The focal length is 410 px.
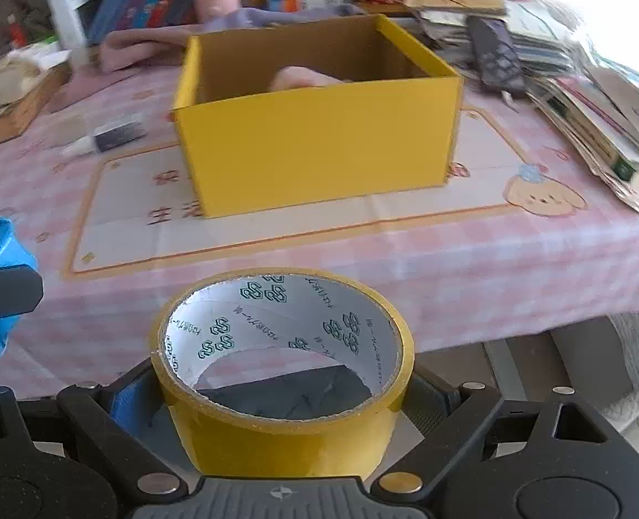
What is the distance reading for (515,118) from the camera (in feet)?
1.630

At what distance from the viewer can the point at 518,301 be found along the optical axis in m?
0.411

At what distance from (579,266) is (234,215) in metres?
0.364

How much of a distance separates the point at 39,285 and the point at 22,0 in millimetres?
1036

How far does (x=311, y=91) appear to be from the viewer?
29.7 centimetres

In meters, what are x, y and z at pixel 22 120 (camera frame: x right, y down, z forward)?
(-0.507, -0.247, 0.551)

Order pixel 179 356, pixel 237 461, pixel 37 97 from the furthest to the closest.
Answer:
1. pixel 37 97
2. pixel 179 356
3. pixel 237 461

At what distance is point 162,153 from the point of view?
0.458 meters

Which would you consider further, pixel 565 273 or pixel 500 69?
pixel 500 69

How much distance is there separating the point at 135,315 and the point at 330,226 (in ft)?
0.630

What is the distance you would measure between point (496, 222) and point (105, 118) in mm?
554

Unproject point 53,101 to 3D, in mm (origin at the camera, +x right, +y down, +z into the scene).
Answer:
(-501, -309, 628)

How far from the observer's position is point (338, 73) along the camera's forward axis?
0.497m

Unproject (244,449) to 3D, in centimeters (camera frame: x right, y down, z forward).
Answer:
(-1.8, 4.6, 9.2)

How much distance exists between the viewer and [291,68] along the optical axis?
41.8 centimetres

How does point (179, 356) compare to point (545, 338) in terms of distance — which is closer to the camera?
point (179, 356)

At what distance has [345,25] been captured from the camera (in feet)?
1.482

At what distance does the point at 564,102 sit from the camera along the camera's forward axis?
473mm

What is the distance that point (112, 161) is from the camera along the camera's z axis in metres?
0.459

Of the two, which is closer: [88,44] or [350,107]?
[350,107]

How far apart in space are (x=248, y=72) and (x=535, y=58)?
47.8 centimetres

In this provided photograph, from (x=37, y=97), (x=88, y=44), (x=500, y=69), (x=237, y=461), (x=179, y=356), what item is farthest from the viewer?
(x=88, y=44)

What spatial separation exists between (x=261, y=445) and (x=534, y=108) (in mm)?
606
